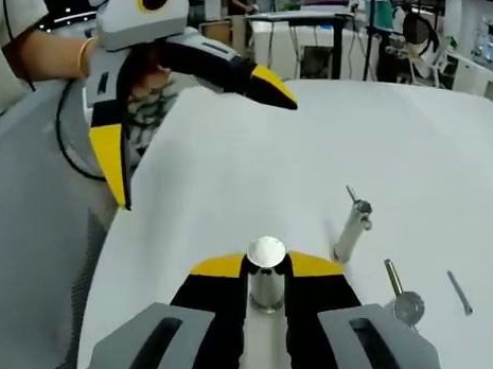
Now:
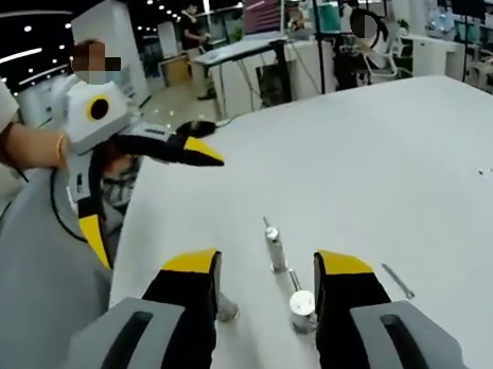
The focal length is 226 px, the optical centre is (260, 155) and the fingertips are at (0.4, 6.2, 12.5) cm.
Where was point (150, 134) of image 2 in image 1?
[208, 48]
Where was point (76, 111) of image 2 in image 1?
out of view
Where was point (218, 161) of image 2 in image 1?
[290, 102]
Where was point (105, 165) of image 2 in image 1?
[138, 78]
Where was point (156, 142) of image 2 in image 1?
[215, 59]
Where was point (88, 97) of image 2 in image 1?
out of view
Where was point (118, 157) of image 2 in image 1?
[156, 71]
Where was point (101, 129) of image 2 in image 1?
[148, 25]
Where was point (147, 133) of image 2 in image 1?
[205, 47]
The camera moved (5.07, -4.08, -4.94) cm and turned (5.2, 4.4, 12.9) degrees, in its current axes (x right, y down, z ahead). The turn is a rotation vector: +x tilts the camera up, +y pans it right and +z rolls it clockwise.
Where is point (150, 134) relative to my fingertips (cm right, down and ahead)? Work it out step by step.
In image 1: (208, 48)
Lens distortion: too large to triangulate
Estimated depth ~ 23.4 cm
Right of the camera ~ -12.5 cm
Down from the camera ~ -2.4 cm
From the fingertips = (right, down, depth) - fingertips = (-12.5, -2.4, 23.4) - (0.4, 6.2, 12.5) = (-12.9, -8.6, 10.9) cm
Between the fingers? no
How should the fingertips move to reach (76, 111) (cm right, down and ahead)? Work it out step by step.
In image 1: out of view, so can't triangulate
Estimated depth ~ 16.6 cm
Right of the camera ~ -18.3 cm
Down from the camera ~ -4.3 cm
From the fingertips = (right, down, depth) - fingertips = (-18.3, -4.3, 16.6) - (0.4, 6.2, 12.5) = (-18.7, -10.5, 4.1) cm
Between the fingers? no
